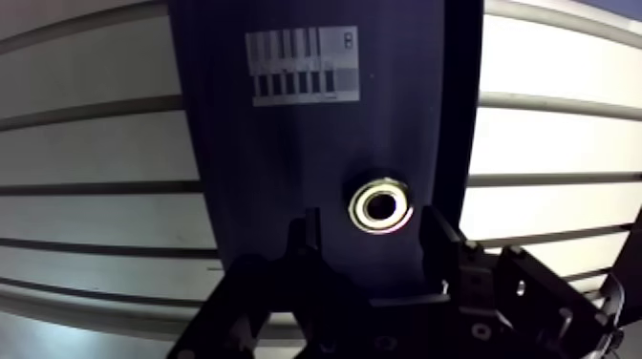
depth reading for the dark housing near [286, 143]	7.1 inches
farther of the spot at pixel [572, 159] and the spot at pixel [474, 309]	the spot at pixel [572, 159]
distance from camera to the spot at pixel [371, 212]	7.5 inches
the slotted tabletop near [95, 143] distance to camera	7.3 inches
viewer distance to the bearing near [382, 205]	7.6 inches
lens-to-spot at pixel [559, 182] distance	8.0 inches
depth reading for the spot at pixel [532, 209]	8.3 inches
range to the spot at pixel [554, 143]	7.3 inches
